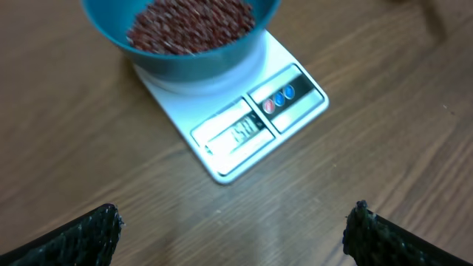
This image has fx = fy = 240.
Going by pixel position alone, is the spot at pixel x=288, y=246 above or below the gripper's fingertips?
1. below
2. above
1

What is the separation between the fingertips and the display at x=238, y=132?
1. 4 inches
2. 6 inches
2

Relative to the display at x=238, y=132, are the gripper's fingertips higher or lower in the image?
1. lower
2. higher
1

